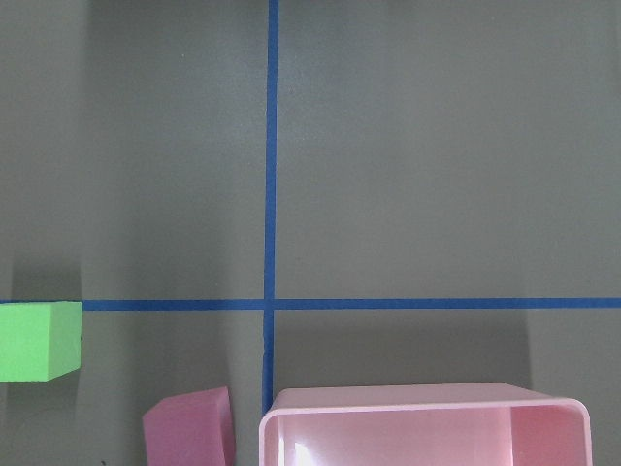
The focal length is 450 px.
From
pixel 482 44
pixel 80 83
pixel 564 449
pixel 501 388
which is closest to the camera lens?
pixel 564 449

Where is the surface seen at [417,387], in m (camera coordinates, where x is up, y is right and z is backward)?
(-0.145, 0.099, -0.414)

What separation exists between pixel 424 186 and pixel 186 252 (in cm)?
24.3

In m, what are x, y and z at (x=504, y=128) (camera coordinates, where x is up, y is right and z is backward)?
(0.106, 0.199, -0.460)

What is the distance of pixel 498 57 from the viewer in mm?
468

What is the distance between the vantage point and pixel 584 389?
1.435ft

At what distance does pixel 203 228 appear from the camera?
43.2 cm

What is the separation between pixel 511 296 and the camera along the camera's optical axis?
44.3 cm

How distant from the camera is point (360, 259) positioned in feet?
1.437

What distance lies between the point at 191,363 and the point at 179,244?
0.113 meters

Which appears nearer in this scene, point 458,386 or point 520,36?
point 458,386

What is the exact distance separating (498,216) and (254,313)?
26.0cm

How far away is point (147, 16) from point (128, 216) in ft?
0.668

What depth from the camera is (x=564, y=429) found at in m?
0.355

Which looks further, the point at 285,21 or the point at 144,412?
the point at 285,21

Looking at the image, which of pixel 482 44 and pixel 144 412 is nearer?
pixel 144 412

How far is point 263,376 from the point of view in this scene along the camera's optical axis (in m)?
0.422

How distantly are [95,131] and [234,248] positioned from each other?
17.7 cm

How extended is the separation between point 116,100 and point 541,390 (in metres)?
0.504

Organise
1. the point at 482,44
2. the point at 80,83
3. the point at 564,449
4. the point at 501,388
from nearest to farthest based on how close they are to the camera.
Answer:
the point at 564,449 < the point at 501,388 < the point at 80,83 < the point at 482,44

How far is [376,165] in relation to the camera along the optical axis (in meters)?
0.448

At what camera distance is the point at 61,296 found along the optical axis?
1.372 feet

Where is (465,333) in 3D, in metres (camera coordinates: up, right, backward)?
(-0.100, 0.151, -0.436)
